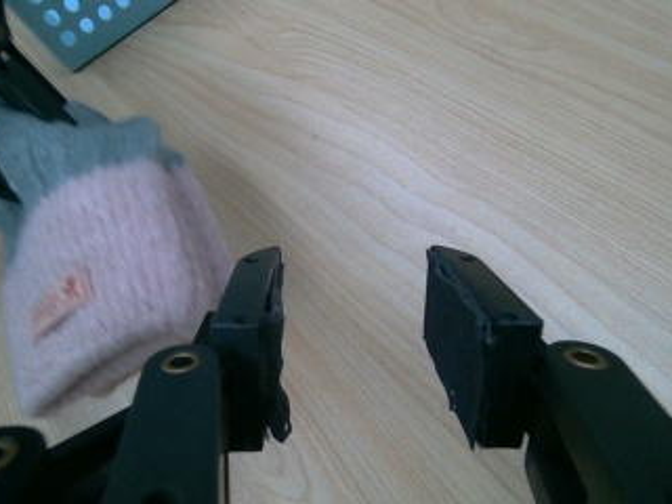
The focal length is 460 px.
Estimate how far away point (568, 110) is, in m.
0.22
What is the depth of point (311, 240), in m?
0.22
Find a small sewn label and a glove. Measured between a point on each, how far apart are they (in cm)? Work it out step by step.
Small sewn label: pixel (70, 292), depth ≈ 13.5 cm
Glove: pixel (120, 263), depth ≈ 13.8 cm
Gap in the image plane ≈ 1.7 cm
Depth gap = 13.8 - 13.5 = 0.3 cm
Total distance = √(gap in the image plane² + depth gap²) = √(1.7² + 0.3²) = 1.7 cm
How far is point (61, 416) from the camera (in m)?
0.20
